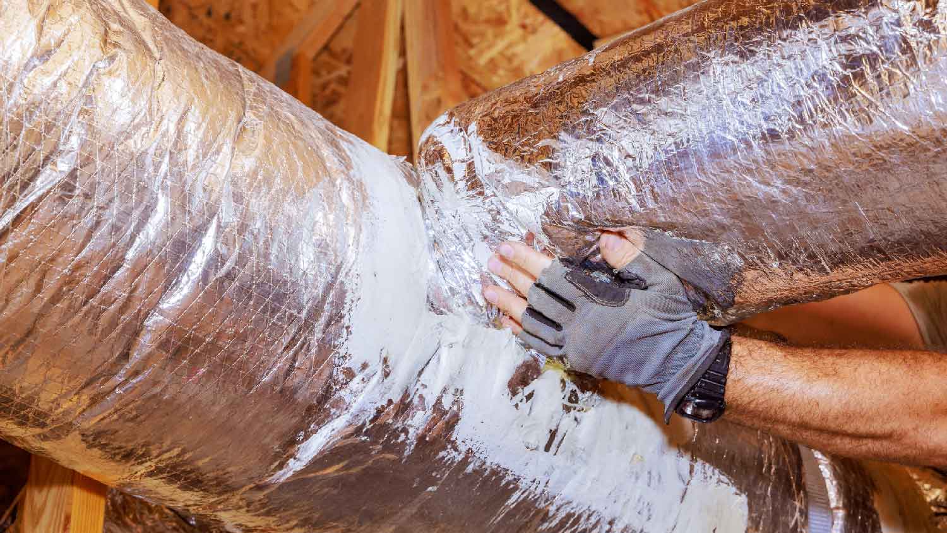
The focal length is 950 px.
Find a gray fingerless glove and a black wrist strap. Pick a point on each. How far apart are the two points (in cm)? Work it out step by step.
Gray fingerless glove: at (621, 326), depth ≈ 65.2 cm
Black wrist strap: at (708, 389), depth ≈ 68.1 cm
Gap across the image ≈ 8.2 cm
Depth gap = 68.1 − 65.2 = 2.9 cm
Straight-line distance = √(gap across the image² + depth gap²) = √(8.2² + 2.9²) = 8.7 cm
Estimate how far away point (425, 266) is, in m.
0.687
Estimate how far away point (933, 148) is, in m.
0.554
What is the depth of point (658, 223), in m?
0.642
